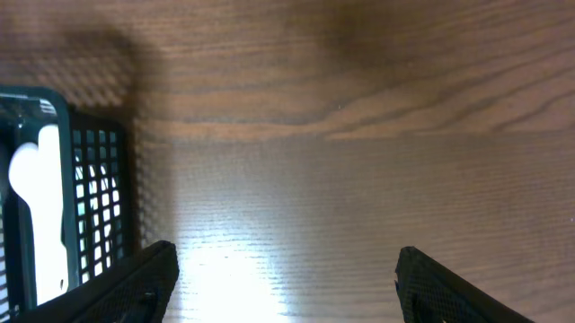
(1) How much does the wrist need to advance for the fingertips to be even with the white plastic utensil handle at column 34, row 173?
Options: 31.7 centimeters | 15.1 centimeters
Solution: 15.1 centimeters
(2) How far forward, along the gripper's axis, is the black basket at column 96, row 220 from the tips of the jaws?
Options: 9.9 centimeters | 6.9 centimeters
Solution: 9.9 centimeters
(3) Does the white plastic utensil handle at column 34, row 173 lie on the left-hand or right-hand side of the gripper?
Options: right | left
Solution: left
(4) Q: lateral offset of the black basket at column 96, row 220 from the end effector's fingertips.
Options: right: 13.7 centimeters | left: 13.7 centimeters
Solution: left: 13.7 centimeters
